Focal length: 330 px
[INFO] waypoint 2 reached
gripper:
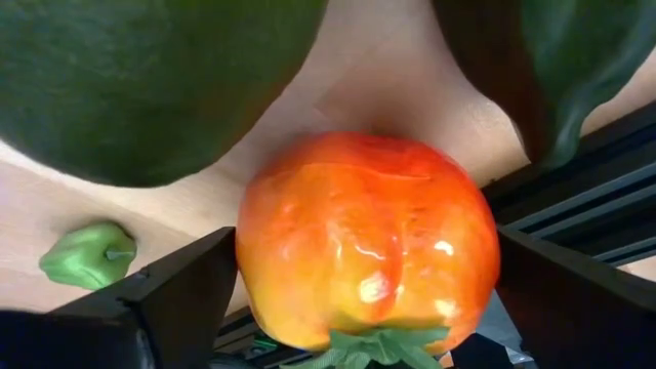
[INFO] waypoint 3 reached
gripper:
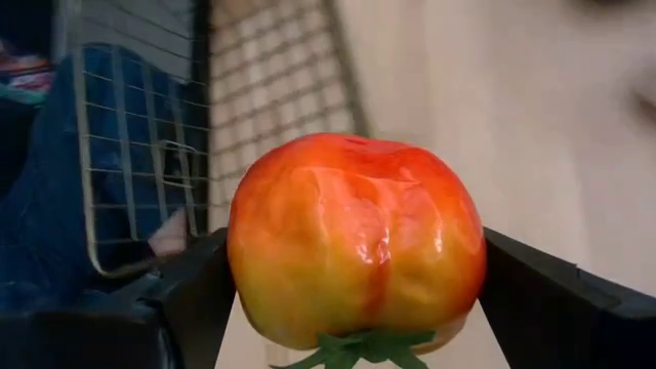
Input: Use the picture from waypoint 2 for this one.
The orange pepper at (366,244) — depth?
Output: 7.4 centimeters
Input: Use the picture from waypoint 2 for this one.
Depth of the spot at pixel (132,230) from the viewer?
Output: 15.6 centimeters
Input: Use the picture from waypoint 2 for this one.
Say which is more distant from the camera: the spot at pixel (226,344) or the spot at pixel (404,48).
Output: the spot at pixel (226,344)
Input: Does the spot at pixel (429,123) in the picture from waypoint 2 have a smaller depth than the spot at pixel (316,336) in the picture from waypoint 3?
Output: nope
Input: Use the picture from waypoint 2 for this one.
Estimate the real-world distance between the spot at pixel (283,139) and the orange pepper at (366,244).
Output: 5.9 centimeters
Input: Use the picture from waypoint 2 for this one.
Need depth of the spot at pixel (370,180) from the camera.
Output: 7.9 centimeters
